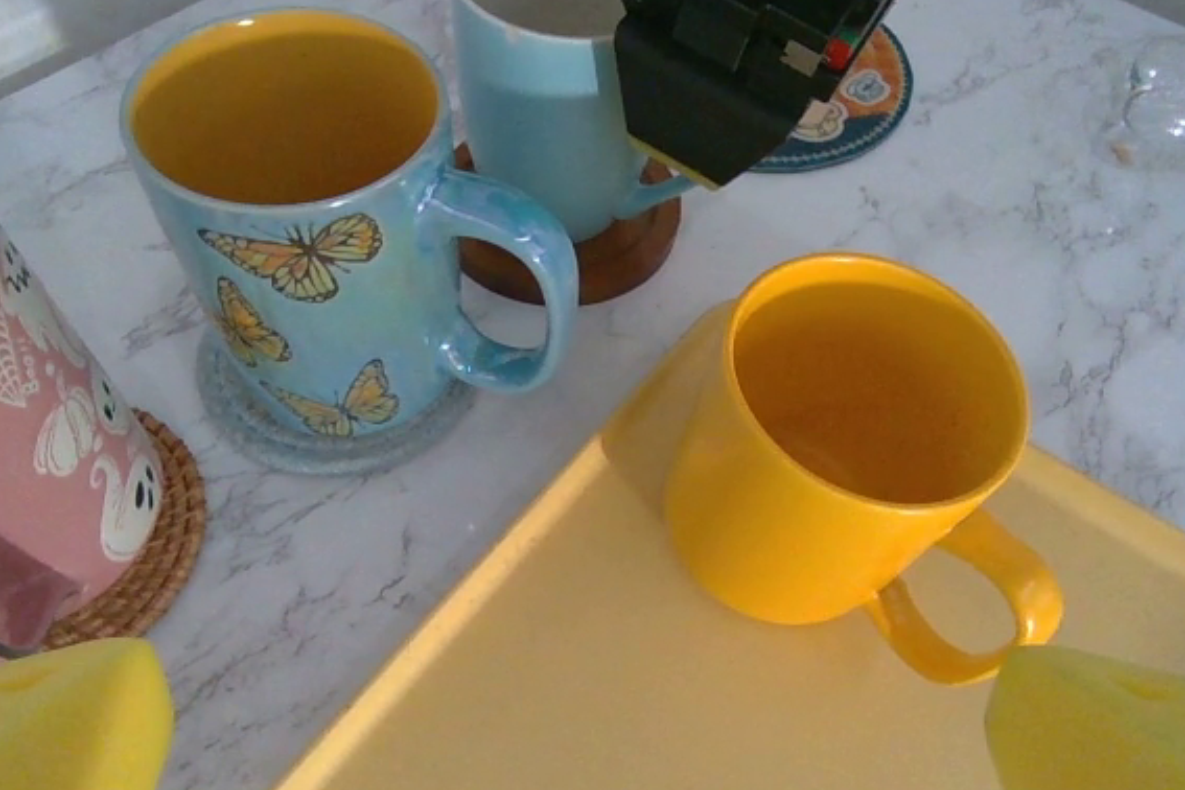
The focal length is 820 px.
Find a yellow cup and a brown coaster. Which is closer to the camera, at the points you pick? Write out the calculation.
Yellow cup: pixel (857, 421), depth ~ 27.6 cm
Brown coaster: pixel (617, 260), depth ~ 34.9 cm
Compare the depths: 27.6 < 34.9
Closer to the camera: yellow cup
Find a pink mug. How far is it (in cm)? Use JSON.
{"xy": [32, 467], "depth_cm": 20.4}
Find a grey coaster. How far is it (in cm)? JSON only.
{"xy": [249, 427], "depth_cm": 29.8}
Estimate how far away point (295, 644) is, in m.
0.264
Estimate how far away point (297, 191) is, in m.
0.280
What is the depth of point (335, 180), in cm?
28.1
